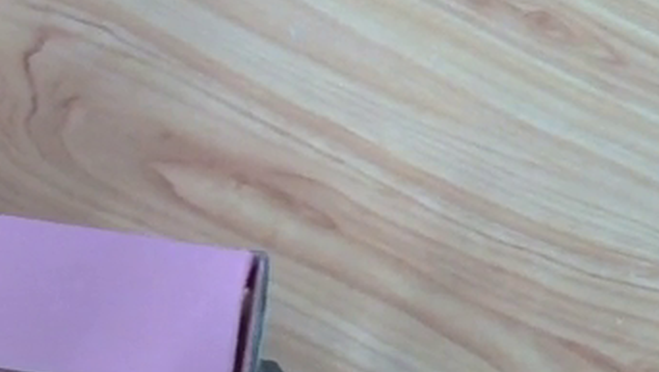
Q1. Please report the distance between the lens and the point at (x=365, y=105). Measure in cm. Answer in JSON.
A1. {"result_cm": 22.0}

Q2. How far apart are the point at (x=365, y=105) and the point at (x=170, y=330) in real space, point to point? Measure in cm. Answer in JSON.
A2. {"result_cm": 11.8}

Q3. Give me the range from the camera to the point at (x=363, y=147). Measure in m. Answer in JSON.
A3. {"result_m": 0.217}

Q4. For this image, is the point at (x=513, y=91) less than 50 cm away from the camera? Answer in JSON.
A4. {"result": true}

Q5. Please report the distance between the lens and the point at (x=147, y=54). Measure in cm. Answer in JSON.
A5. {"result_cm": 21.2}

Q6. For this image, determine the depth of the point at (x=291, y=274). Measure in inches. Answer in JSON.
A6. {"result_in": 8.0}

